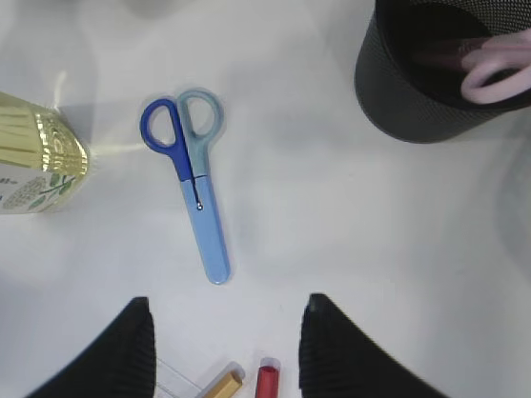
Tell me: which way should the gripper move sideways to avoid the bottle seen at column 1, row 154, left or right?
right
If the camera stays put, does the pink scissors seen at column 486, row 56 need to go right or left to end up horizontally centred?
left
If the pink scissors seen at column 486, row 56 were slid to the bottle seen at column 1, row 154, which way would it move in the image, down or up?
down
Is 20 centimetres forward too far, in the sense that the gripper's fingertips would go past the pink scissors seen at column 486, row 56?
yes
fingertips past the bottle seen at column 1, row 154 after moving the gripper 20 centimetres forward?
yes
